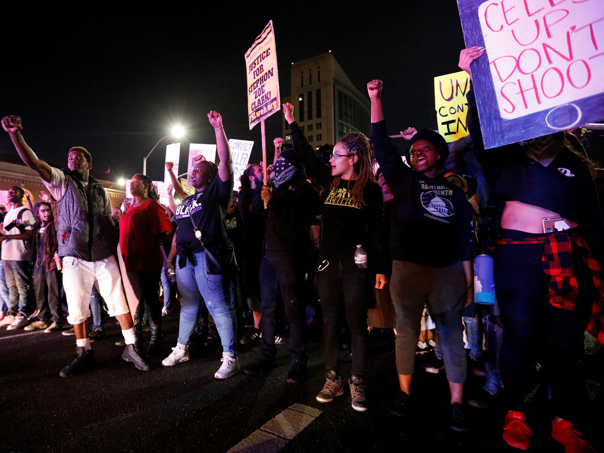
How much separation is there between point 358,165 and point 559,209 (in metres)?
1.58

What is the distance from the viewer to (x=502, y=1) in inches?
88.3

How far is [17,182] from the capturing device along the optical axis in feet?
96.0

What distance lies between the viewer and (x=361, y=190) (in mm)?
3033

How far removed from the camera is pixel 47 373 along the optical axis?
369 cm

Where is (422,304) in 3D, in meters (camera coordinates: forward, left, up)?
(2.64, -0.95, -0.61)

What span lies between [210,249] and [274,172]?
1.14 metres

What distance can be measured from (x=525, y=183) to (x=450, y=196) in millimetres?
524

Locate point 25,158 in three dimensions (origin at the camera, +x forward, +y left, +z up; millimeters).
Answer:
(3174, 2624, 648)

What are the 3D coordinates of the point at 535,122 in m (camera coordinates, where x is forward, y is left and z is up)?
(2.05, -1.43, 0.64)

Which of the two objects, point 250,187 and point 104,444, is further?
point 250,187

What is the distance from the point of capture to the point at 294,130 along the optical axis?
3443mm

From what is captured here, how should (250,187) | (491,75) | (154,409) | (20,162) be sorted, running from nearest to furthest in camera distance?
(491,75), (154,409), (250,187), (20,162)

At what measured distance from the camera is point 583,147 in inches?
99.6

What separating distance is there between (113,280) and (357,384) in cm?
288

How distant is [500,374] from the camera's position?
2.58 meters

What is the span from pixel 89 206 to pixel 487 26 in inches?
165

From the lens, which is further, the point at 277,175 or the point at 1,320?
the point at 1,320

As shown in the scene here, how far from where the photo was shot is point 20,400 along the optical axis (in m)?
3.02

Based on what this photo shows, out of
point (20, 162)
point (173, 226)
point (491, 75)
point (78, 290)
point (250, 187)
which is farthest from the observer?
point (20, 162)

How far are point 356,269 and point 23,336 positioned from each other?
18.6 ft

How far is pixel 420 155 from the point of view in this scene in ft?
9.32
